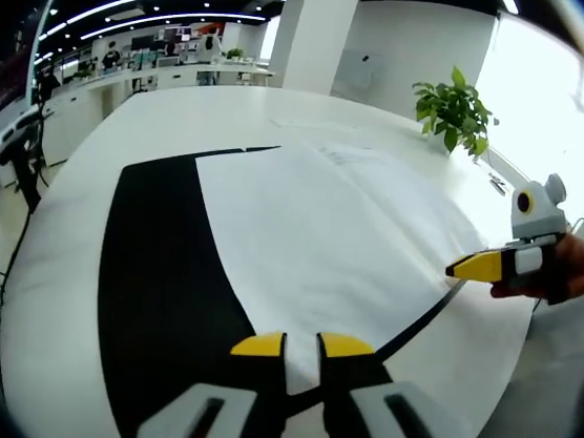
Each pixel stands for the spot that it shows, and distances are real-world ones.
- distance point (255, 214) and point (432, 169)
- 496 millimeters.
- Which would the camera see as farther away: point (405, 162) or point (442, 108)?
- Point (442, 108).
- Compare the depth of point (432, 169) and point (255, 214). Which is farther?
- Point (432, 169).
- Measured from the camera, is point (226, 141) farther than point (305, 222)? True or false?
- True.
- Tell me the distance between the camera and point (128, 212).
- 184 millimeters.
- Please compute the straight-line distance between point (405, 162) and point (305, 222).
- 371 millimeters.
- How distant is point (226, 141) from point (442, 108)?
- 818 millimeters.
